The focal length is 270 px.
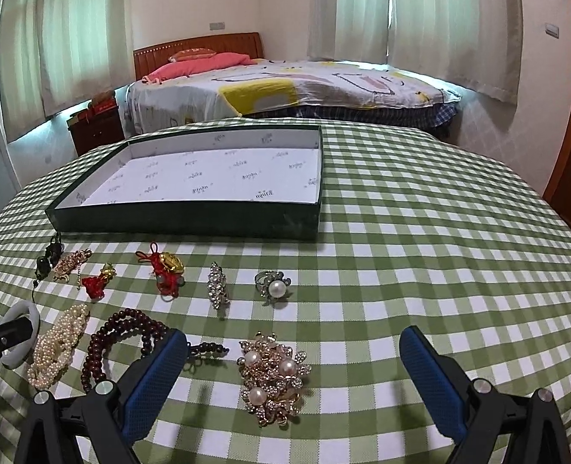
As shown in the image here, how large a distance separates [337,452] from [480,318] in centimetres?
13.5

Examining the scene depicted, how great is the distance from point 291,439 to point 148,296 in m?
0.138

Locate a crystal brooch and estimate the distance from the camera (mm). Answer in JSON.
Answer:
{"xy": [218, 290], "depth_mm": 168}

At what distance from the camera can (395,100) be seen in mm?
937

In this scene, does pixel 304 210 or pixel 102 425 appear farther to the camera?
pixel 304 210

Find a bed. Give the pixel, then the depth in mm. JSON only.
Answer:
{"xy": [301, 84], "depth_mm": 669}

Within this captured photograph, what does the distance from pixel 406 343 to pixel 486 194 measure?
1.034 feet

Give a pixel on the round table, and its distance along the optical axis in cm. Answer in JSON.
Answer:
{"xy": [451, 264], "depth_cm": 18.6}

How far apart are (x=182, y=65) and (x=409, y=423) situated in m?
2.411

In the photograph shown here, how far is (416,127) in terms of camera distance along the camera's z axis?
1112 mm

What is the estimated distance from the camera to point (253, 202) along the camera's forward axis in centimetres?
19.3

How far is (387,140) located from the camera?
0.414 meters

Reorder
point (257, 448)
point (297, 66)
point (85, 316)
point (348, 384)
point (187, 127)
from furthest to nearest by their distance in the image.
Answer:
point (297, 66) → point (187, 127) → point (85, 316) → point (348, 384) → point (257, 448)

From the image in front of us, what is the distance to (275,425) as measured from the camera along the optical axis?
103 millimetres

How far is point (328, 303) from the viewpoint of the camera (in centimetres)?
16.4

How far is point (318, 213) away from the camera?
19.4cm

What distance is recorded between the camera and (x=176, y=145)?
0.386 m

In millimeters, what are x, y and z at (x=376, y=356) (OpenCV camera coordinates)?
(52, 70, 132)

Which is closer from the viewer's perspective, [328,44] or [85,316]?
[85,316]

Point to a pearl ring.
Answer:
(274, 288)

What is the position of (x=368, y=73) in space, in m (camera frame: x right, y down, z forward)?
(0.413, -0.825, 1.131)
